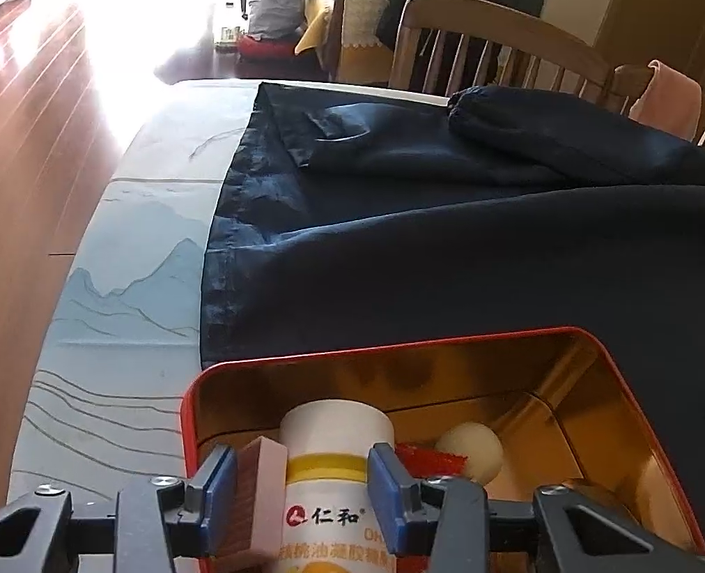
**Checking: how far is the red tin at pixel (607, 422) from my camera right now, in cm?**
21.4cm

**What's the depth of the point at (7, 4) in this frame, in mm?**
2802mm

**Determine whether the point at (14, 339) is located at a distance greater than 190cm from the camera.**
No

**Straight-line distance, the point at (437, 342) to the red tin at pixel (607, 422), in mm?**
94mm

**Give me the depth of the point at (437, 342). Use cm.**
20.2cm

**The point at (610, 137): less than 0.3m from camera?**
No

